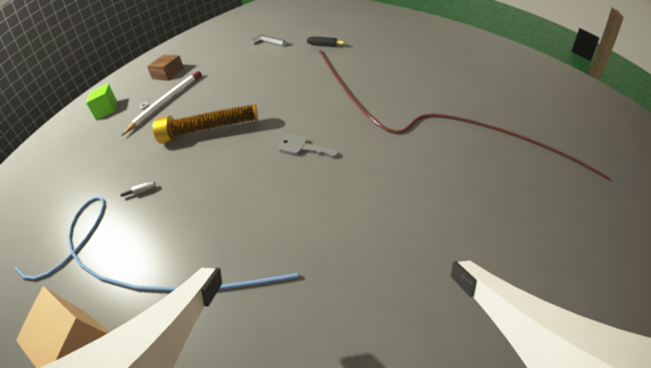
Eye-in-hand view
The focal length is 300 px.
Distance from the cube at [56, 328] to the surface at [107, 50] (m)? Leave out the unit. 0.648
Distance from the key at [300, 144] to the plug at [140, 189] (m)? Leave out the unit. 0.138
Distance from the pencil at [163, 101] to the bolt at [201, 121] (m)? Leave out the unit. 0.099
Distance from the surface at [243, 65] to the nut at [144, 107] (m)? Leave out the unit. 0.134
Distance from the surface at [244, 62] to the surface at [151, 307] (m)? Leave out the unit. 0.340
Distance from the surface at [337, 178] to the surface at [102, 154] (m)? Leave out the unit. 0.251
